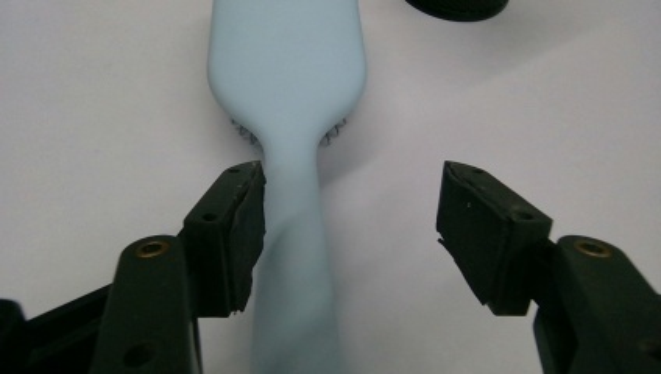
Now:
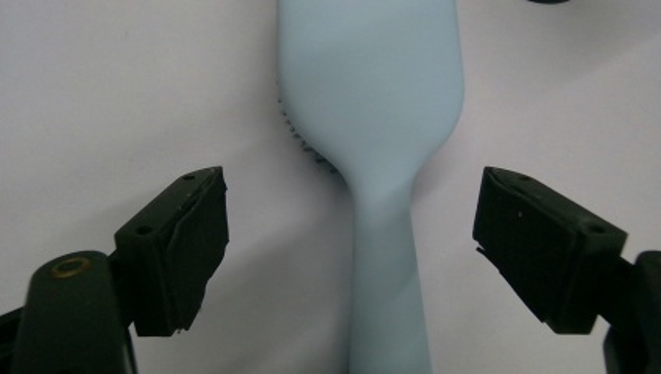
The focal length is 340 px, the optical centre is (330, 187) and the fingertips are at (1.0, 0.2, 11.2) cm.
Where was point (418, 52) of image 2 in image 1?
[322, 40]
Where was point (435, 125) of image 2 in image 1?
[338, 95]
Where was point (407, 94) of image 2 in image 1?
[311, 71]
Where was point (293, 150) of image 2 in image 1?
[235, 139]
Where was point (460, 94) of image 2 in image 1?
[363, 72]
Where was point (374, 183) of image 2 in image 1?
[281, 143]
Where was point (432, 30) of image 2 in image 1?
[335, 25]
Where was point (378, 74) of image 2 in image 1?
[286, 57]
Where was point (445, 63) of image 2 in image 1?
[346, 48]
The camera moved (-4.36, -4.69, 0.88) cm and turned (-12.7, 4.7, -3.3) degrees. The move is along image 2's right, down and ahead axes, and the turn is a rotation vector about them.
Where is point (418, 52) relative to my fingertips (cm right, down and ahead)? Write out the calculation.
Same point in image 1: (322, 40)
Lens distortion: small
With the camera's turn undone = (322, 40) rotated by (12.7, -4.7, 3.3) degrees = (303, -63)
Shift in x = 303 - 418 = -115 px
Pixels from centre = 303 - 330 = -27 px
Depth = (focal length · move right - pixels from centre · move ahead) / shift = (340 · (-4.36) - (-27) · 0.88) / (-115) = (-1482.4 - (-23.76)) / (-115) = -1458.64 / (-115) = 12.7 cm
Right of the camera = (x - centre x) · depth / focal length = (418 - 330) · 12.7 / 340 = 3.3 cm
Down from the camera = (y - centre y) · depth / focal length = (52 - 187) · 12.7 / 340 = -5.0 cm
Offset = (right, down, depth) - fingertips = (3.3, -5.0, 12.7) - (1.0, 0.2, 11.2) = (2.3, -5.2, 1.5) cm
Between the fingers? no
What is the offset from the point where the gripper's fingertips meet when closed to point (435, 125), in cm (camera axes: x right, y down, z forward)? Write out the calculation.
Same point in image 1: (338, 95)
Lens distortion: small
With the camera's turn undone = (338, 95) rotated by (12.7, -4.7, 3.3) degrees = (318, 7)
Shift in y = 7 - 125 = -118 px
Pixels from centre = 7 - 187 = -180 px
Depth = (focal length · move down - pixels from centre · move ahead) / shift = (340 · (-4.69) - (-180) · 0.88) / (-118) = (-1594.6 - (-158.4)) / (-118) = -1436.2 / (-118) = 12.2 cm
Right of the camera = (x - centre x) · depth / focal length = (435 - 330) · 12.2 / 340 = 3.8 cm
Down from the camera = (y - centre y) · depth / focal length = (125 - 187) · 12.2 / 340 = -2.2 cm
Offset = (right, down, depth) - fingertips = (3.8, -2.2, 12.2) - (1.0, 0.2, 11.2) = (2.8, -2.4, 1.0) cm
Between the fingers? no
